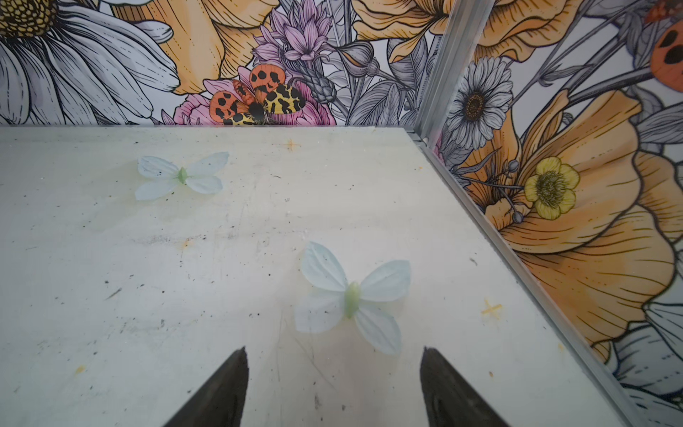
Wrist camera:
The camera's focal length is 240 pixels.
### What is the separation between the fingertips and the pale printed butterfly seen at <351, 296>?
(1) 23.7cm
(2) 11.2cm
(2) 11.2cm

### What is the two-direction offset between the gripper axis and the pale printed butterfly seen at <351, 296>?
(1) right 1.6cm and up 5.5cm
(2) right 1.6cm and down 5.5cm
(2) right 1.6cm and down 5.5cm

